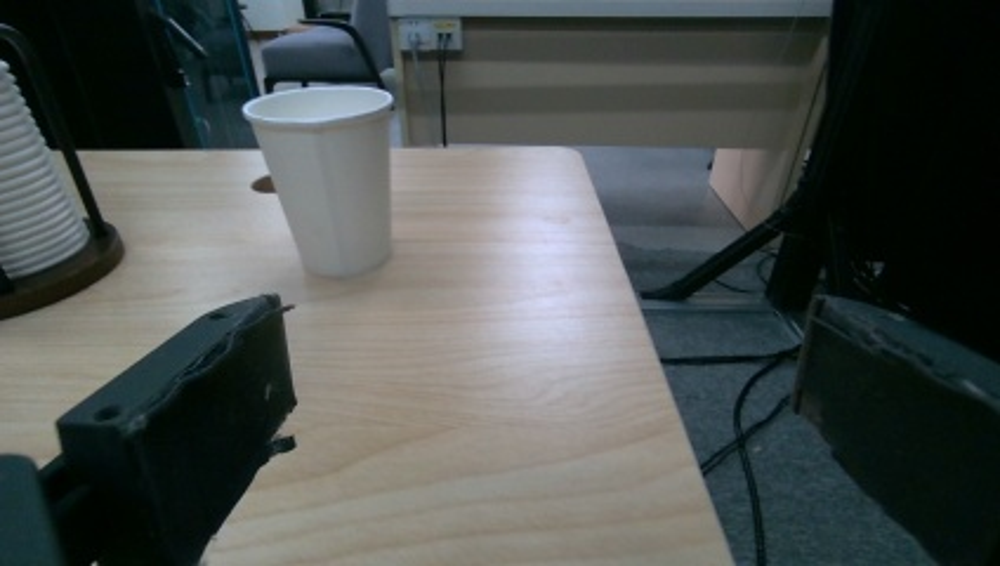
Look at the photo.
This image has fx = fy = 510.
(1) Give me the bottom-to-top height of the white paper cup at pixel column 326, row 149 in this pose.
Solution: 9.1 centimetres
